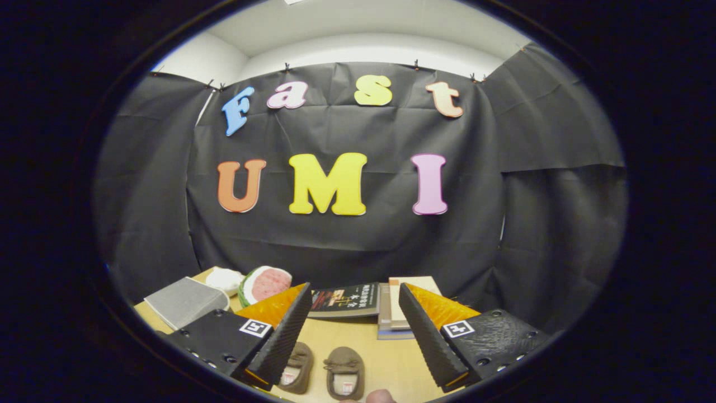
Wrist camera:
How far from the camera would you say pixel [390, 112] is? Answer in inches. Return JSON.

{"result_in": 30}

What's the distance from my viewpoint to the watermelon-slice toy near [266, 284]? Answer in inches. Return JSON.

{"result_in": 20}

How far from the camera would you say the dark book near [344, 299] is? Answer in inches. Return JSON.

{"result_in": 20}

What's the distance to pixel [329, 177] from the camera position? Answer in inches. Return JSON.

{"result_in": 31}

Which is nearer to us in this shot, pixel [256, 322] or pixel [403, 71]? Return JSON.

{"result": "pixel [256, 322]"}

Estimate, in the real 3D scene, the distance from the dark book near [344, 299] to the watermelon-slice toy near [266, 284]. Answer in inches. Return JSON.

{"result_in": 11}

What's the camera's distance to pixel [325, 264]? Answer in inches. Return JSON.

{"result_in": 31}

